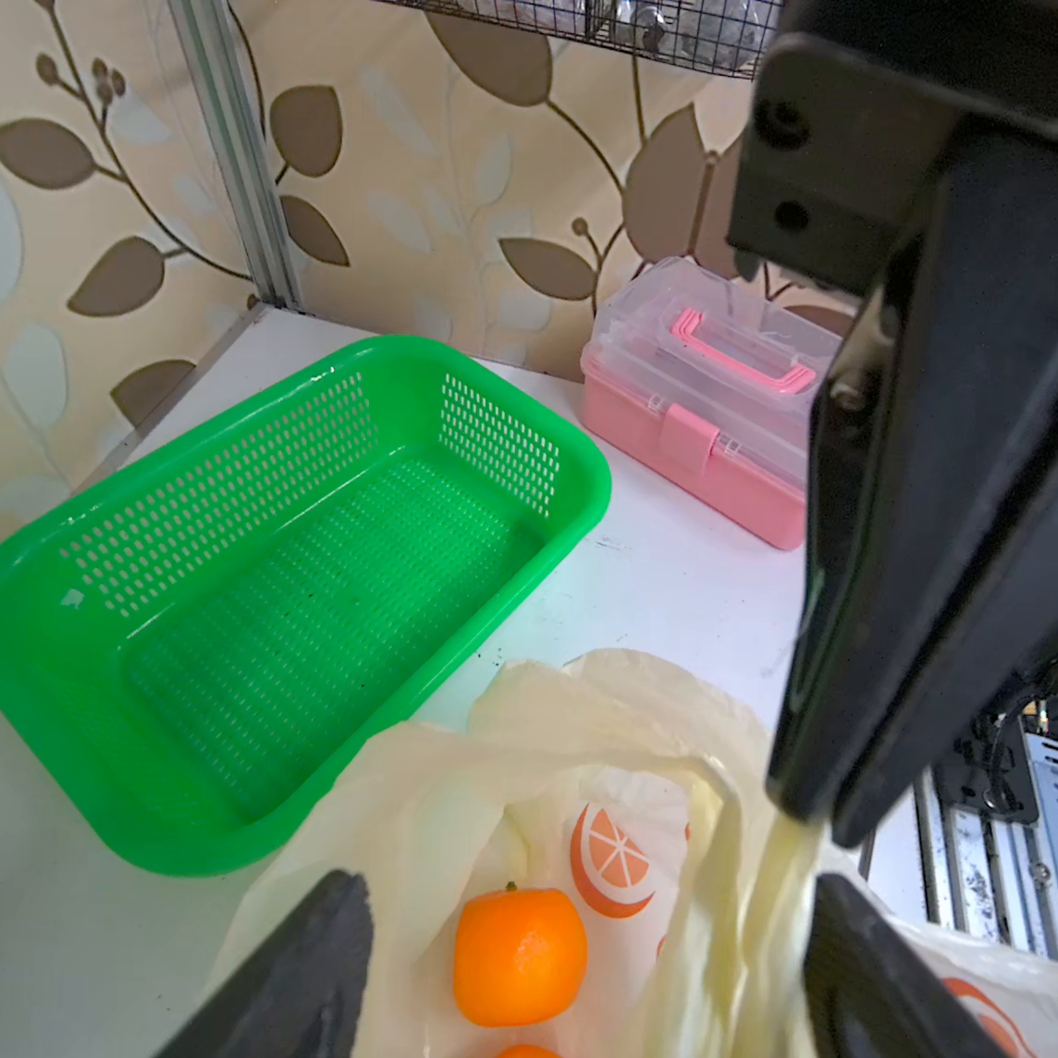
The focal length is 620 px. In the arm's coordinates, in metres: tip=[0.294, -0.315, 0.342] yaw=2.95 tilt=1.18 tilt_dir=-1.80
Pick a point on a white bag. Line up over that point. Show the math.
White bag: at (711, 1038)
Going straight down, the gripper lands at: (544, 1053)
Error right in the picture ≈ 0.020 m
Error up in the picture ≈ -0.015 m (measured parallel to the ground, though from here the point appears above the landing spot)
Picture right, in the arm's axes = (cos(yaw), sin(yaw)) = (cos(2.95), sin(2.95)) = (-0.982, 0.190)
Picture up, in the arm's axes = (-sin(yaw), cos(yaw)) = (-0.190, -0.982)
Move = error right × picture right + error up × picture up = 0.020 × (-0.982, 0.190) + (-0.015) × (-0.190, -0.982) = (-0.017, 0.019) m
New position = tip + move = (0.294, -0.315) + (-0.017, 0.019) = (0.277, -0.296) m
Length of the move = √((-0.017)² + 0.019²) = 0.025 m
Lined up already (within 0.02 m)? 0.025 ≥ 0.02, so no
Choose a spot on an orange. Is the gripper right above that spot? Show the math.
Orange: at (520, 934)
Going straight down, the gripper lands at: (544, 1053)
Error right in the picture ≈ -0.015 m
Error up in the picture ≈ 0.046 m
Picture right, in the arm's axes = (cos(yaw), sin(yaw)) = (cos(2.95), sin(2.95)) = (-0.982, 0.190)
Picture up, in the arm's axes = (-sin(yaw), cos(yaw)) = (-0.190, -0.982)
Move = error right × picture right + error up × picture up = -0.015 × (-0.982, 0.190) + 0.046 × (-0.190, -0.982) = (0.006, -0.048) m
New position = tip + move = (0.294, -0.315) + (0.006, -0.048) = (0.300, -0.363) m
Length of the move = √(0.006² + (-0.048)²) = 0.048 m
Lined up (within 0.02 m)? 0.048 ≥ 0.02, so no
